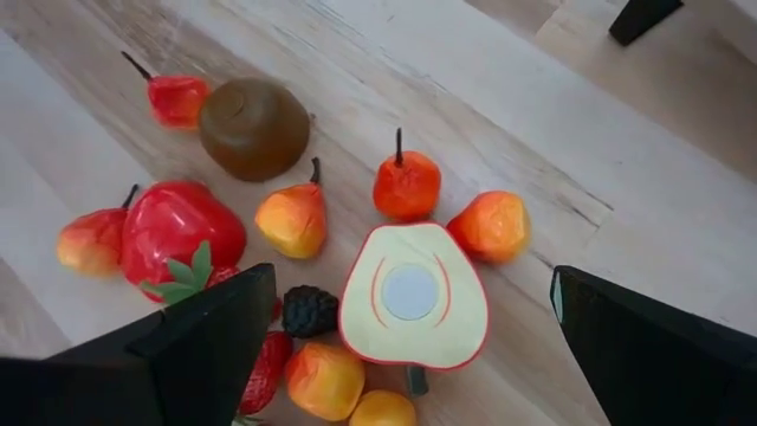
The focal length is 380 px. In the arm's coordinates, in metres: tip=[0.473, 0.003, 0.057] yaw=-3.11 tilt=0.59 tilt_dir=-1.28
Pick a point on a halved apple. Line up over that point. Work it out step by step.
Halved apple: pixel (412, 295)
Where the gripper would land: (425, 284)
Error right in the image ≈ -0.005 m
Error up in the image ≈ -0.004 m
Image right, in the arm's axes = (cos(yaw), sin(yaw)) = (cos(-3.11), sin(-3.11)) = (-1.000, -0.032)
Image up, in the arm's axes = (-sin(yaw), cos(yaw)) = (0.032, -1.000)
Move = error right × image right + error up × image up = -0.005 × (-1.000, -0.032) + (-0.004) × (0.032, -1.000) = (0.005, 0.004) m
New position = tip + move = (0.473, 0.003) + (0.005, 0.004) = (0.478, 0.007) m
Distance to move = √(0.005² + 0.004²) = 0.006 m
Lined up before the move (within 0.02 m)? 0.006 < 0.02, so yes
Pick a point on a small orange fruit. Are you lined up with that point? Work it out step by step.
Small orange fruit: pixel (491, 225)
Where the gripper would land: (425, 284)
Error right in the image ≈ 0.025 m
Error up in the image ≈ 0.022 m
Image right, in the arm's axes = (cos(yaw), sin(yaw)) = (cos(-3.11), sin(-3.11)) = (-1.000, -0.032)
Image up, in the arm's axes = (-sin(yaw), cos(yaw)) = (0.032, -1.000)
Move = error right × image right + error up × image up = 0.025 × (-1.000, -0.032) + 0.022 × (0.032, -1.000) = (-0.024, -0.023) m
New position = tip + move = (0.473, 0.003) + (-0.024, -0.023) = (0.449, -0.020) m
Distance to move = √((-0.024)² + (-0.023)²) = 0.033 m
Lined up (within 0.02 m)? 0.033 ≥ 0.02, so no
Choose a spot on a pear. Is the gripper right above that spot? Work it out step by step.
Pear: pixel (291, 221)
Where the gripper would land: (425, 284)
Error right in the image ≈ -0.055 m
Error up in the image ≈ 0.026 m
Image right, in the arm's axes = (cos(yaw), sin(yaw)) = (cos(-3.11), sin(-3.11)) = (-1.000, -0.032)
Image up, in the arm's axes = (-sin(yaw), cos(yaw)) = (0.032, -1.000)
Move = error right × image right + error up × image up = -0.055 × (-1.000, -0.032) + 0.026 × (0.032, -1.000) = (0.056, -0.024) m
New position = tip + move = (0.473, 0.003) + (0.056, -0.024) = (0.529, -0.021) m
Distance to move = √(0.056² + (-0.024)²) = 0.061 m
Lined up (within 0.02 m)? 0.061 ≥ 0.02, so no
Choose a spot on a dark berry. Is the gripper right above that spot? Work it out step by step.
Dark berry: pixel (310, 310)
Where the gripper would land: (425, 284)
Error right in the image ≈ -0.048 m
Error up in the image ≈ -0.010 m
Image right, in the arm's axes = (cos(yaw), sin(yaw)) = (cos(-3.11), sin(-3.11)) = (-1.000, -0.032)
Image up, in the arm's axes = (-sin(yaw), cos(yaw)) = (0.032, -1.000)
Move = error right × image right + error up × image up = -0.048 × (-1.000, -0.032) + (-0.010) × (0.032, -1.000) = (0.048, 0.012) m
New position = tip + move = (0.473, 0.003) + (0.048, 0.012) = (0.521, 0.015) m
Distance to move = √(0.048² + 0.012²) = 0.049 m
Lined up (within 0.02 m)? 0.049 ≥ 0.02, so no
